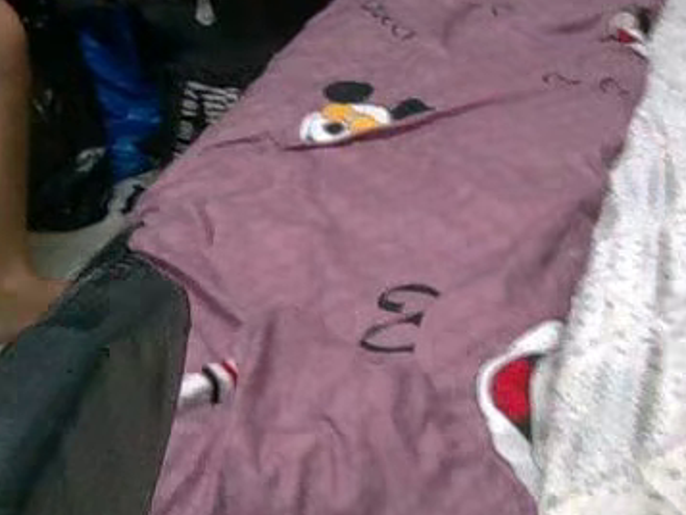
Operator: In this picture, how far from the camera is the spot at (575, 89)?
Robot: Approx. 32 in
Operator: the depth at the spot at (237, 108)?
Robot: Approx. 35 in
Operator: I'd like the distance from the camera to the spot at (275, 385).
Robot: Approx. 18 in
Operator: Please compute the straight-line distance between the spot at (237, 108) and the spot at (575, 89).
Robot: Approx. 15 in
